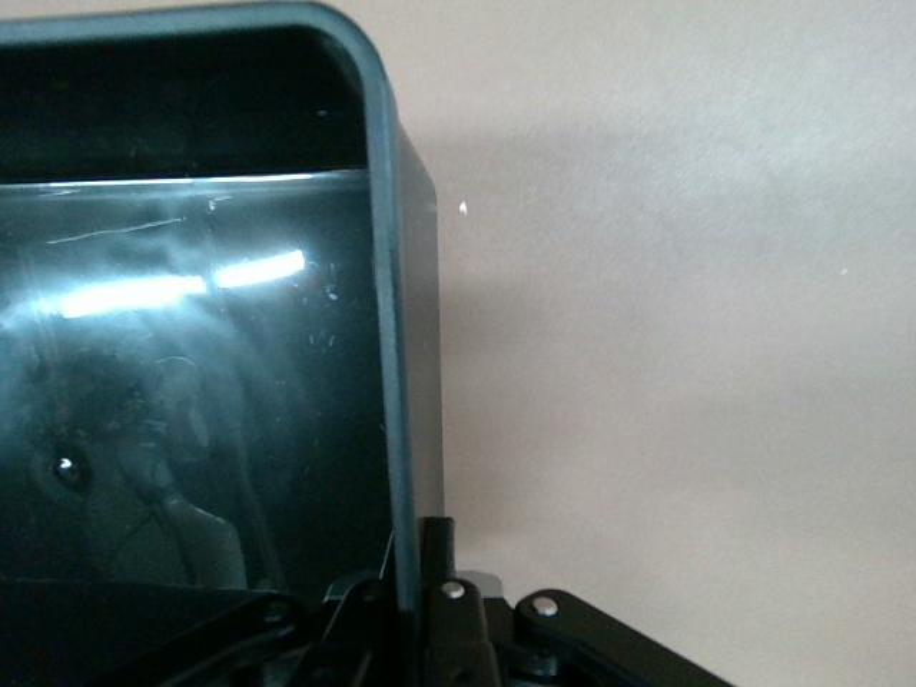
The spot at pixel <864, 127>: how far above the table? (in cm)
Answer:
It's 0.0 cm up.
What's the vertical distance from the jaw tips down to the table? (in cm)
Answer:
The tips are 7.5 cm up.
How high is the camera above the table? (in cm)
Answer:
It's 22.4 cm up.
